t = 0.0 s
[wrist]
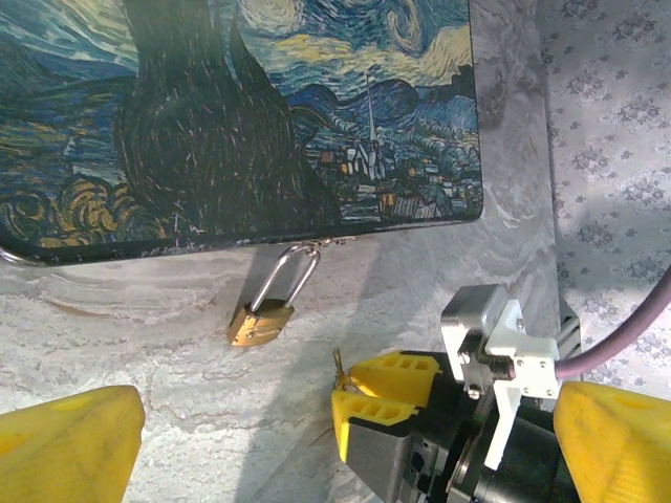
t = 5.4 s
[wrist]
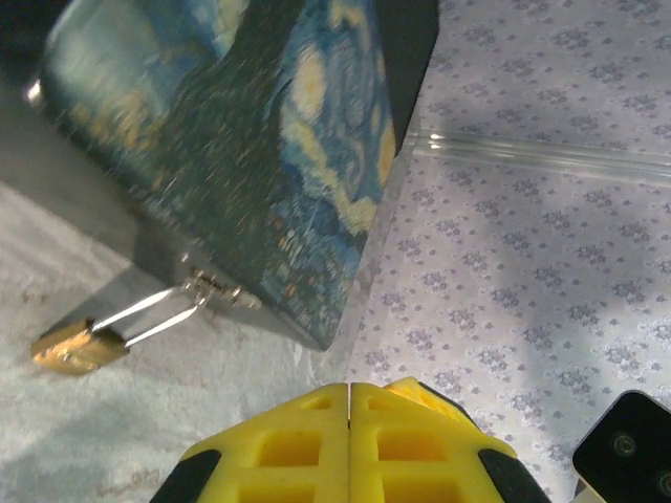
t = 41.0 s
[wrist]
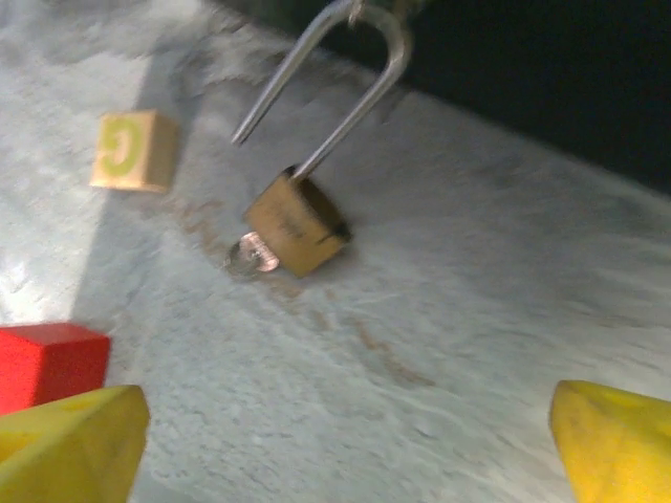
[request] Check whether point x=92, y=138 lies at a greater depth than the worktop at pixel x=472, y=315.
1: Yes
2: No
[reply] 1: Yes
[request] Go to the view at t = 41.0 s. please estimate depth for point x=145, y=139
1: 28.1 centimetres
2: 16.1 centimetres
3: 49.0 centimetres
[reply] 2: 16.1 centimetres
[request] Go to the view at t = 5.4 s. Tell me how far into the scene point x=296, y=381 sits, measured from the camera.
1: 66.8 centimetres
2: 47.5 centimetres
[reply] 2: 47.5 centimetres
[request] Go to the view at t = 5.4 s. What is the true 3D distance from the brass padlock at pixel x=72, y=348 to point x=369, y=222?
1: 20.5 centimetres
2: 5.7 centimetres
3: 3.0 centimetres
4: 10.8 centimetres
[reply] 1: 20.5 centimetres
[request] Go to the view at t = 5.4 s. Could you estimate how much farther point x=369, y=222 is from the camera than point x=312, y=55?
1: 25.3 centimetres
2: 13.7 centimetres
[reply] 2: 13.7 centimetres
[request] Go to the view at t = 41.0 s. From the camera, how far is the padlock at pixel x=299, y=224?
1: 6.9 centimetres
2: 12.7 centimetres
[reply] 2: 12.7 centimetres
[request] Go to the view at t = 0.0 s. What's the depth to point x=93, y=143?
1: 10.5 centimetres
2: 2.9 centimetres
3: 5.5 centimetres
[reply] 1: 10.5 centimetres
